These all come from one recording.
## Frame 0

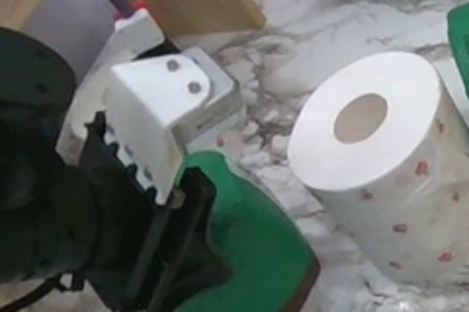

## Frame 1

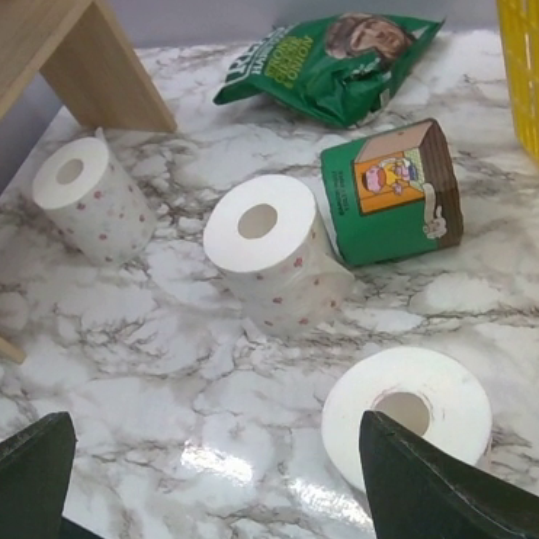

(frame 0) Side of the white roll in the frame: right.
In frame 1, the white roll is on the right.
